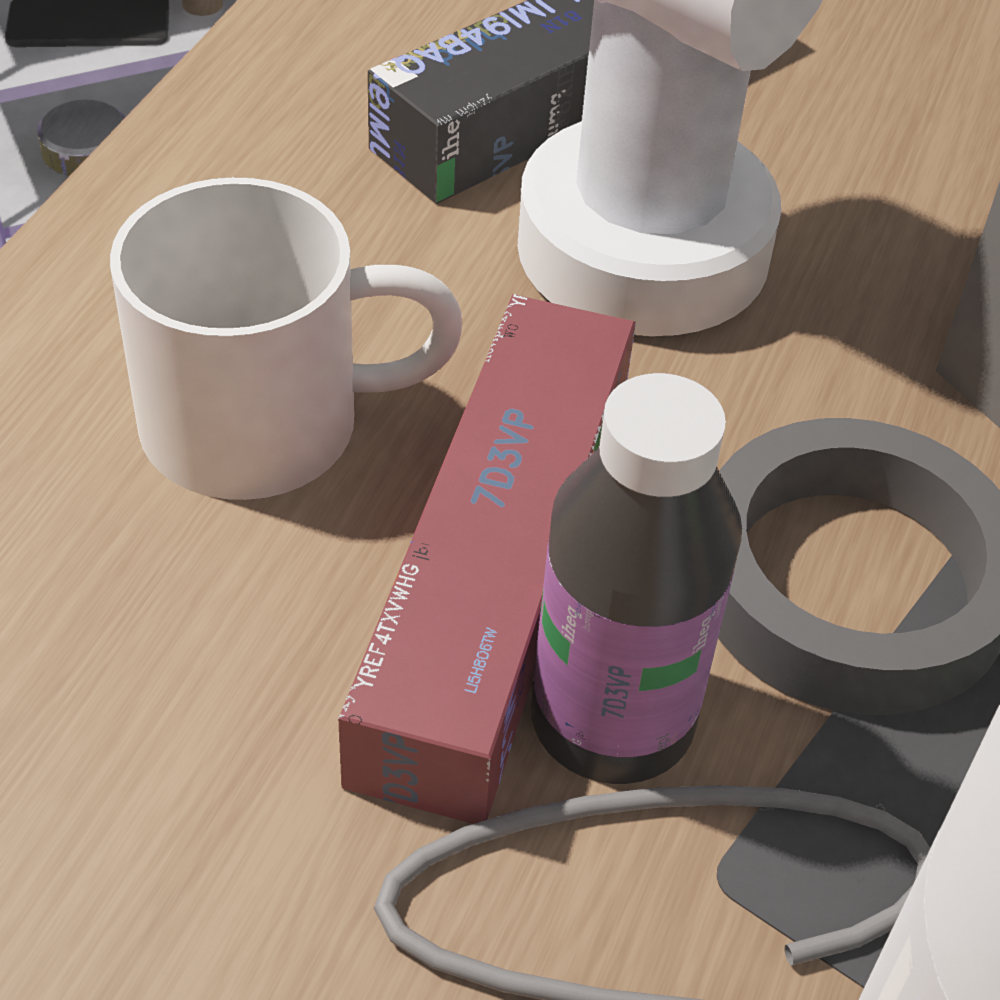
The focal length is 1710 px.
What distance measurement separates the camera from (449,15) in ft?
2.492

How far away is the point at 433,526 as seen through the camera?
517 millimetres

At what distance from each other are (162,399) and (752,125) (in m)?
0.303

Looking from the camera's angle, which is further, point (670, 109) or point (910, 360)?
point (910, 360)

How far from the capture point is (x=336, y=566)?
55.4cm

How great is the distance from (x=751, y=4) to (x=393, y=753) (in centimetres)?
25.2

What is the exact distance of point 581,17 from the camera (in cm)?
69.5

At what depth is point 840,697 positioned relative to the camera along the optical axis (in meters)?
0.519

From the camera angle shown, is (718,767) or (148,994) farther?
(718,767)

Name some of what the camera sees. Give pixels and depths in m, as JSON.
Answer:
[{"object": "bottle", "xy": [636, 585], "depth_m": 0.435}, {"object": "mug", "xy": [262, 377], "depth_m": 0.529}]

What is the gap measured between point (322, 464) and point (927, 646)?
8.12 inches

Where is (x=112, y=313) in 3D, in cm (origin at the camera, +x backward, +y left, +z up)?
(-62.6, 14.2, 6.8)

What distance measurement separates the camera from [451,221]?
668 mm

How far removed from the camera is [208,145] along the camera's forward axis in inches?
27.24

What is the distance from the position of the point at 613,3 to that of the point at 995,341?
17.5cm

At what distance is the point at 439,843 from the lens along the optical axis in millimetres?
482

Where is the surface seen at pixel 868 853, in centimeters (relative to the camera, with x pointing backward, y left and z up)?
(-49.3, -10.6, -10.2)

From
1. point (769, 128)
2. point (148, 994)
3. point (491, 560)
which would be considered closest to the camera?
point (148, 994)
